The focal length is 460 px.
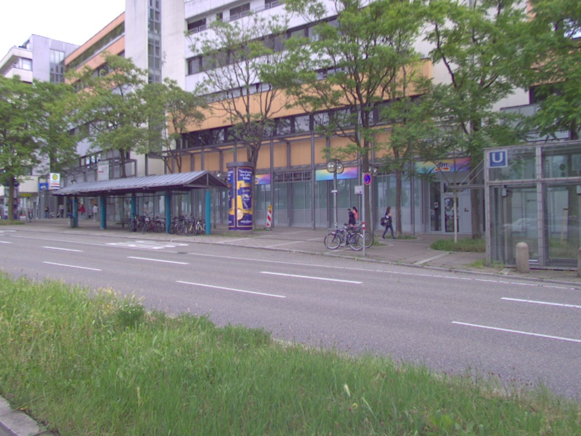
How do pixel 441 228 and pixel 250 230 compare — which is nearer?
pixel 250 230

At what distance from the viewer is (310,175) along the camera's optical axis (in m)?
37.4

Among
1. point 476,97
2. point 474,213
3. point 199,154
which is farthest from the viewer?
point 199,154

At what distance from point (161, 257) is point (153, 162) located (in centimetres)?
2990

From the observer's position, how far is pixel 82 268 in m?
13.1

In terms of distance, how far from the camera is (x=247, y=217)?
26500 millimetres

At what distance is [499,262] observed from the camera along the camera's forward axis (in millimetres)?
13865

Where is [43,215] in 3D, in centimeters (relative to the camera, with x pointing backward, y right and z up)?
(-5986, -3296, 32)

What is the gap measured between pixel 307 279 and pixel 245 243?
38.6 ft

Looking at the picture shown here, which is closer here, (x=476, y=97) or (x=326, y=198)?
(x=476, y=97)

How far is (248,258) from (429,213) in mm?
15809

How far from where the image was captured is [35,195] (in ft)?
198

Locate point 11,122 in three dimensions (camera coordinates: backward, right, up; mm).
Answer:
(-35644, -22384, 7451)

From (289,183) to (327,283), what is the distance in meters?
21.5

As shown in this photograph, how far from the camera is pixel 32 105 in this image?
3766cm

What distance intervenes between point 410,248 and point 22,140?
3337 cm

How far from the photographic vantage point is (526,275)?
42.2 ft

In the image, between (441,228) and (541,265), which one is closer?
(541,265)

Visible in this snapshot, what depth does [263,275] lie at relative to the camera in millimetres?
12438

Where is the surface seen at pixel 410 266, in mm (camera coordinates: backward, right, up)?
(-14870, 3776, -1480)

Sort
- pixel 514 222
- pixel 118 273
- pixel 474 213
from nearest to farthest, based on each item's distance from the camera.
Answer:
pixel 118 273 < pixel 514 222 < pixel 474 213

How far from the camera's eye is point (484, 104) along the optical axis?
22225 millimetres

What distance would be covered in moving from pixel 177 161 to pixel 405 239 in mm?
23964
